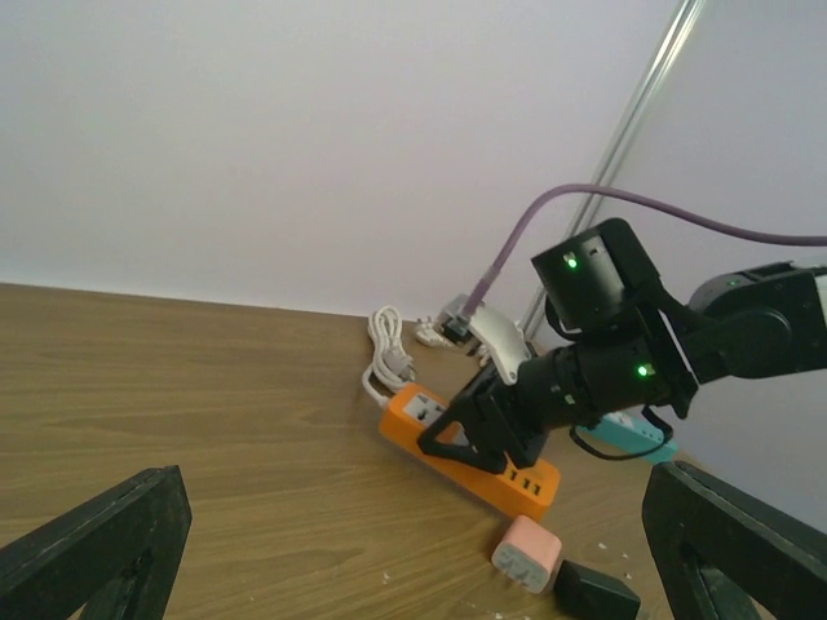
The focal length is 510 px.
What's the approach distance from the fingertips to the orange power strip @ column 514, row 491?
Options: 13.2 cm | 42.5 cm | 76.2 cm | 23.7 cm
23.7 cm
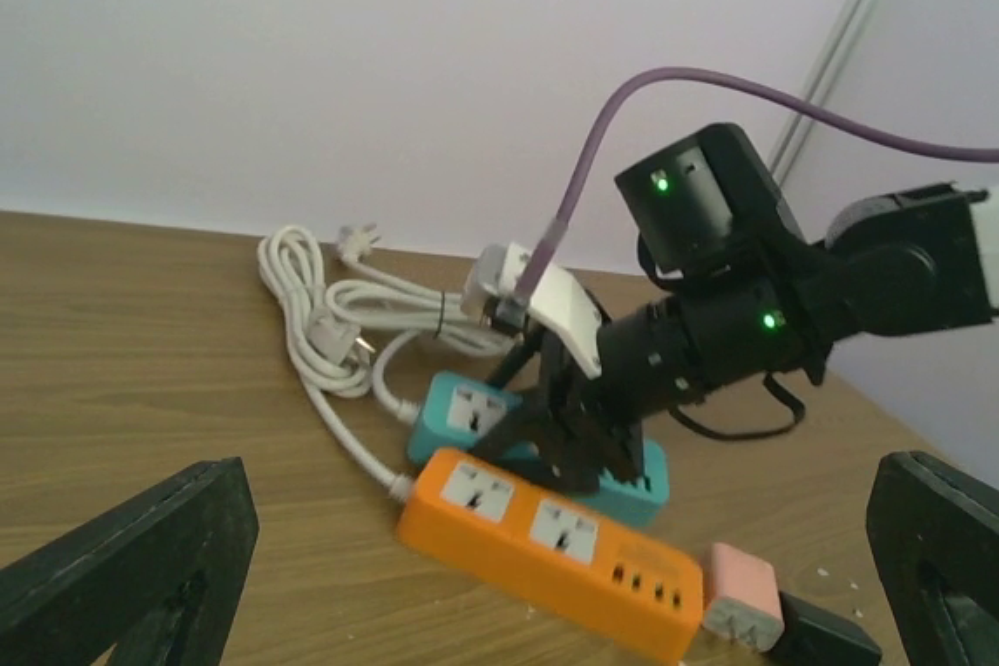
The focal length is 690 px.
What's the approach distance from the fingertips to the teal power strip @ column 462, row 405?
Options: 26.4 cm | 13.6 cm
26.4 cm
